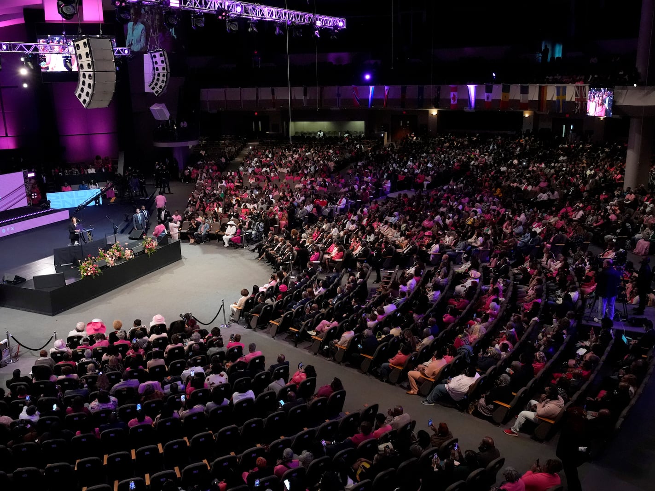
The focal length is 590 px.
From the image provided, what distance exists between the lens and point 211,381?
877cm

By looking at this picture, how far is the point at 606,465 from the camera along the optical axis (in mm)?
7497

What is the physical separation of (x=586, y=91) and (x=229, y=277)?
47.0 ft

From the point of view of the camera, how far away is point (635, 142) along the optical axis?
1924 cm

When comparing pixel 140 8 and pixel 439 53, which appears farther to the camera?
pixel 439 53

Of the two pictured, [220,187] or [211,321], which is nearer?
[211,321]

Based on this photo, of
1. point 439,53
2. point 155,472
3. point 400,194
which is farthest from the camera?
point 439,53

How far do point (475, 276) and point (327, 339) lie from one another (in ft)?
12.5

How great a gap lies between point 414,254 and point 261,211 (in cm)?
700

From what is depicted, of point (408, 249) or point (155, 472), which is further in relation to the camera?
point (408, 249)

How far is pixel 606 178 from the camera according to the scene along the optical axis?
2106 cm

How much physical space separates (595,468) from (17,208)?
70.6 ft

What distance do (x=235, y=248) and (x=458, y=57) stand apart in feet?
81.1

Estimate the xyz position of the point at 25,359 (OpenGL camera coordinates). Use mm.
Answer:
(-5988, -2251, -11476)

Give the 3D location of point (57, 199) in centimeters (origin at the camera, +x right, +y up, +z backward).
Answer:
(-1143, 195, -2454)

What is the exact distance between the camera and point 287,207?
66.3 ft

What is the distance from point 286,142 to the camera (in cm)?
3618

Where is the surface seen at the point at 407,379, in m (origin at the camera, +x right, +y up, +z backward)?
(1.39, -2.33, -10.21)

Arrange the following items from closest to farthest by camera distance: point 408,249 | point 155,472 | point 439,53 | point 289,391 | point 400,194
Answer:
1. point 155,472
2. point 289,391
3. point 408,249
4. point 400,194
5. point 439,53

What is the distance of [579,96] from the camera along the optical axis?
21472mm

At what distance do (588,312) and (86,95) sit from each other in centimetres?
1098

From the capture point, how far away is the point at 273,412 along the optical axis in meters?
8.36

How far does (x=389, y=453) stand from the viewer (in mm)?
6862
